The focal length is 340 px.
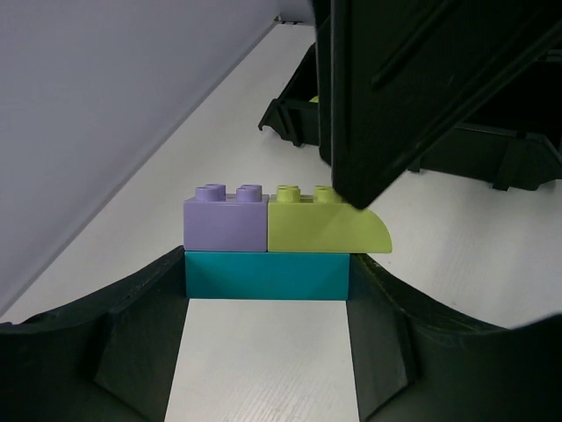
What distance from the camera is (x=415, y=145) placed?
0.313 feet

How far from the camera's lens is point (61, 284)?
45.8 centimetres

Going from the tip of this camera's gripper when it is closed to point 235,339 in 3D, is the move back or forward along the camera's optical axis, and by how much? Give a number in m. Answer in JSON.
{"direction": "forward", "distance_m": 0.199}

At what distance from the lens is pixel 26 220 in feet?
1.567

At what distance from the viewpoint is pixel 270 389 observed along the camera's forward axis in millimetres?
313

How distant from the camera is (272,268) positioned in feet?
0.426

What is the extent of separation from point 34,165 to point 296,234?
482 millimetres

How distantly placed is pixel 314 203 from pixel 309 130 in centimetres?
33.5

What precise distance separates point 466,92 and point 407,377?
0.231ft

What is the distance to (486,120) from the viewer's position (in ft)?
1.353

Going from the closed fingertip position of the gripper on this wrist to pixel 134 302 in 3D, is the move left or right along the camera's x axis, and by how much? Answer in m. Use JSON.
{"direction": "left", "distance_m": 0.032}

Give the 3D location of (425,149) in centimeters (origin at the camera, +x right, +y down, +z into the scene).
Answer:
(4.2, -1.9, 9.6)

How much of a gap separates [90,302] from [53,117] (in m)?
0.478

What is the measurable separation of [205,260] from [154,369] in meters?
0.041

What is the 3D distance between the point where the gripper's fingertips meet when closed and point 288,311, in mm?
217

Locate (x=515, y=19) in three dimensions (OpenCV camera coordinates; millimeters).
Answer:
(56, -46, 79)

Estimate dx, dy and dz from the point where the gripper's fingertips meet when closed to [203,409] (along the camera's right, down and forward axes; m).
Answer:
(-0.064, 0.164, 0.171)

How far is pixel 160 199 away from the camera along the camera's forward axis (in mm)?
494

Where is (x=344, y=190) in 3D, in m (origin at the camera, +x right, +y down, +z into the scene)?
(0.021, -0.008, 0.106)

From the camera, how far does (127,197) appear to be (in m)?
0.517

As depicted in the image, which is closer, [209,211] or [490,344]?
[490,344]

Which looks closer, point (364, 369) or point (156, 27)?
point (364, 369)

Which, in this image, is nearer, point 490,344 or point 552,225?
point 490,344

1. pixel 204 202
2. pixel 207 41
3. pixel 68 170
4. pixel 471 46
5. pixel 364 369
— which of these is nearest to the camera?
pixel 471 46

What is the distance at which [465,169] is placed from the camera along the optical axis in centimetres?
36.7

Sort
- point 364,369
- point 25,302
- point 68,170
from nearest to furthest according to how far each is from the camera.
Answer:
point 364,369 < point 25,302 < point 68,170

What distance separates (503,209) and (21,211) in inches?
23.53
